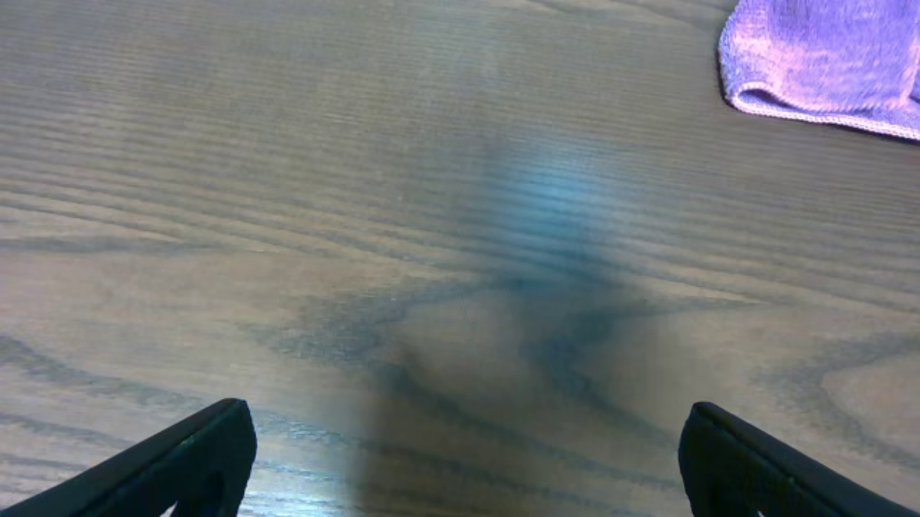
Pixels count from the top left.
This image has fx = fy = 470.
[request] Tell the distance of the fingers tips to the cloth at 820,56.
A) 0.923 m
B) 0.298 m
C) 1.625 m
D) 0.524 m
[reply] B
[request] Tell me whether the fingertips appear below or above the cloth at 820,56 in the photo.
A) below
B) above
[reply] A
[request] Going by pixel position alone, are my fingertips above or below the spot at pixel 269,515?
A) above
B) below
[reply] A
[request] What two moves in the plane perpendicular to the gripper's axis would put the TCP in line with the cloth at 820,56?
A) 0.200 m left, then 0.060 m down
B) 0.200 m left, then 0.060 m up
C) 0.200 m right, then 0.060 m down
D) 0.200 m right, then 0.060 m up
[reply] D
